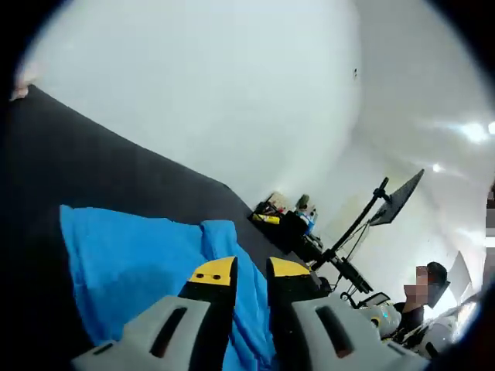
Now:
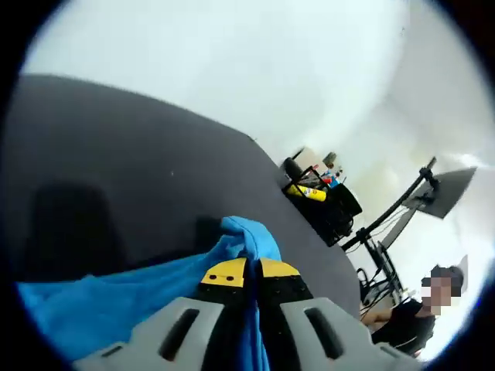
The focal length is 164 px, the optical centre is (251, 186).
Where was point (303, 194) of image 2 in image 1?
[262, 219]
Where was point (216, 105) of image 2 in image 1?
[204, 162]
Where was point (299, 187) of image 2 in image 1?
[259, 215]
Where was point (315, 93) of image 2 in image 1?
[277, 147]
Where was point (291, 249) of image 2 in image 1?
[249, 244]
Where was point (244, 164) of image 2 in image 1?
[222, 201]
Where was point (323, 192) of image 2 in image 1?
[277, 218]
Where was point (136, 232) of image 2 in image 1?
[176, 214]
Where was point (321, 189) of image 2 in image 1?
[276, 216]
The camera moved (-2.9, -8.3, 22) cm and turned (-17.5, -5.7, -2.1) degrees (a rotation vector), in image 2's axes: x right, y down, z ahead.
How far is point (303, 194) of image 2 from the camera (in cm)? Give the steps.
In image 1: (262, 219)
Lens distortion: small
Corrected for the turn = (262, 219) rotated by (17.5, 5.7, 2.1) degrees = (278, 169)
Disparity in x = 278 − 303 = -25 px
Pixels from centre = 278 − 251 = 27 px
Depth = (focal length × move right − pixels from centre × move ahead) / disparity = (164 × (-2.9) − 27 × 22) / (-25) = (-475.6 − 594) / (-25) = -1069.6 / (-25) = 42.8 cm
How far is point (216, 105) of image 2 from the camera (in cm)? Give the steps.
In image 1: (204, 162)
Lens distortion: too large to triangulate
Depth ≈ 42.1 cm
